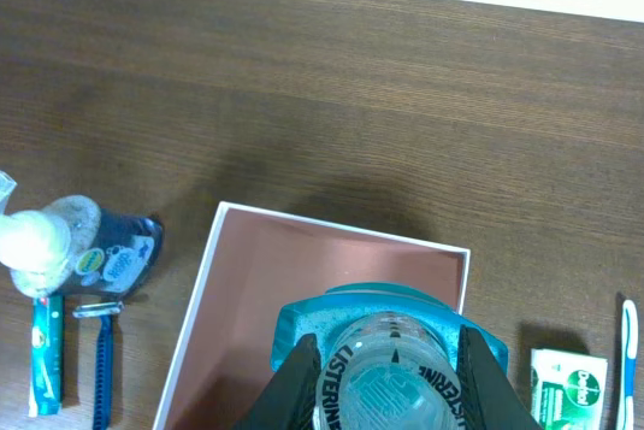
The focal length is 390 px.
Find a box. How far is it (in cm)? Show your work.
Position in the image: (567, 373)
Edge pixels: (532, 389), (603, 389)
Span in the image = 603 - 532 = 71 px
Physical span ≈ 5.5 cm
Distance = focal length · physical span / span in the image = 390 · 5.5 / 71 = 30.2 cm
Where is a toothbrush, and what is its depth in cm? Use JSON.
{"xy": [628, 307], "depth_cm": 34.3}
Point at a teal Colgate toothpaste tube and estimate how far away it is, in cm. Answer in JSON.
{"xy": [46, 395], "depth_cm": 35.4}
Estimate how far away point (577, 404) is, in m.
0.31
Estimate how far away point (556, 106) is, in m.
0.40
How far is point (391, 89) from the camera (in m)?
0.42
